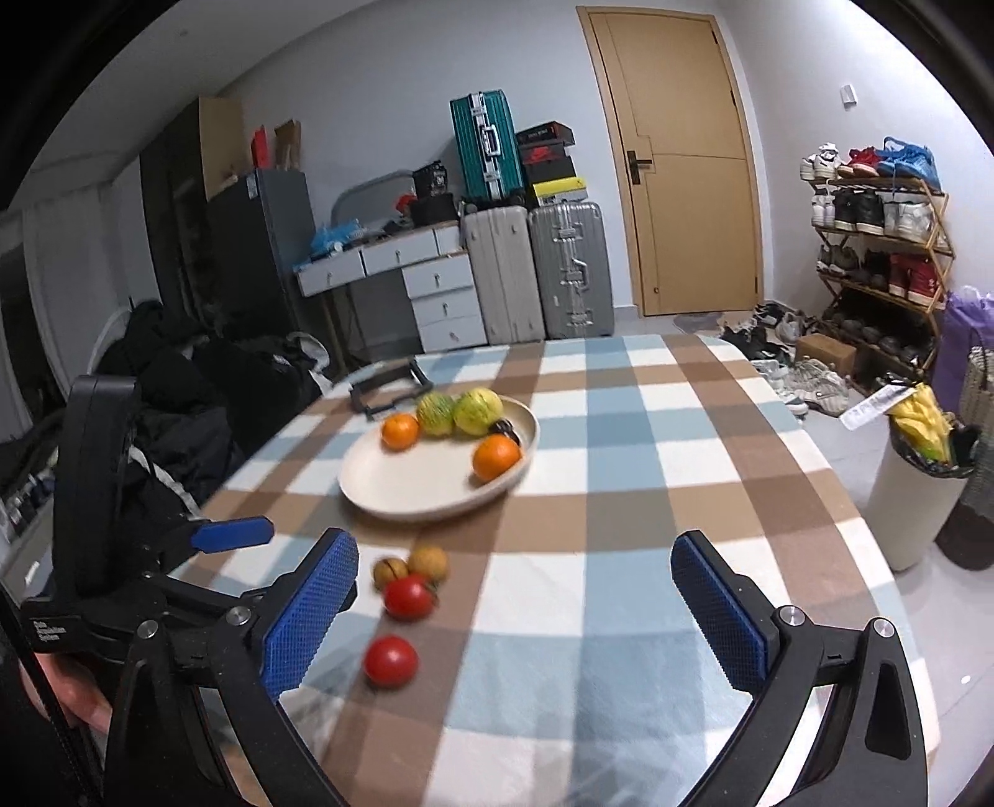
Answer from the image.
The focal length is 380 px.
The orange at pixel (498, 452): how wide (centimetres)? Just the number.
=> 4.0
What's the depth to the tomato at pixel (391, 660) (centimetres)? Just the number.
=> 16.5
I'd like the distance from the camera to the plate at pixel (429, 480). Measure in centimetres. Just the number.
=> 34.2
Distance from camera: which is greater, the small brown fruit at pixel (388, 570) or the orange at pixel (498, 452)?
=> orange
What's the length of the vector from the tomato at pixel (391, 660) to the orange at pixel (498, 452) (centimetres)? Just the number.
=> 17.9
